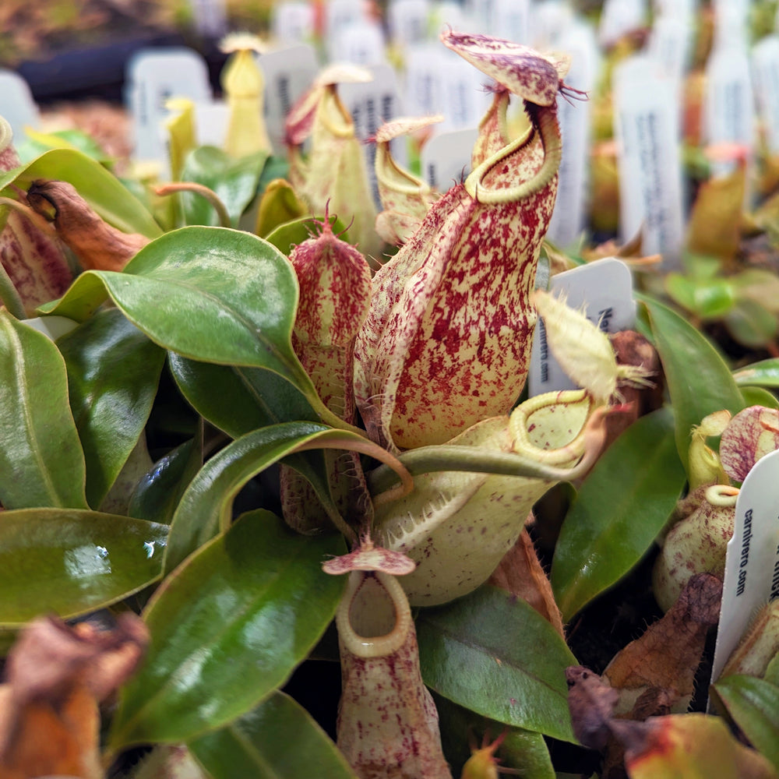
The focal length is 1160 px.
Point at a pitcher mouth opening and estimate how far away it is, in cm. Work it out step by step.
Location: (373, 615)
Edges: (372, 571), (374, 657)
Span in pixels = √((374 − 372)² + (657 − 571)²) = 86 px
Real span ≈ 1.7 cm
Depth = focal length × real span / span in pixels = 1160 × 1.7 / 86 = 22.9 cm
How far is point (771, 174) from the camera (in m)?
0.53
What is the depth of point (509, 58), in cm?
22.7
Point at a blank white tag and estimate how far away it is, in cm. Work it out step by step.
Location: (575, 136)
Edges: (565, 245), (583, 22)
Span in pixels = √((583 − 565)² + (245 − 22)²) = 224 px
Real span ≈ 8.8 cm
Depth = focal length × real span / span in pixels = 1160 × 8.8 / 224 = 45.6 cm
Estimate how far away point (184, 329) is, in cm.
22.8
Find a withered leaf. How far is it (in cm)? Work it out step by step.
Location: (668, 646)
Edges: (618, 709), (720, 581)
Span in pixels = √((720 − 618)² + (709 − 581)²) = 164 px
Real span ≈ 3.7 cm
Depth = focal length × real span / span in pixels = 1160 × 3.7 / 164 = 26.2 cm
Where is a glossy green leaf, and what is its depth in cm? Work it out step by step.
Location: (208, 301)
Edges: (82, 273), (341, 423)
Span in pixels = √((341 − 82)² + (423 − 273)²) = 299 px
Real span ≈ 6.1 cm
Depth = focal length × real span / span in pixels = 1160 × 6.1 / 299 = 23.7 cm
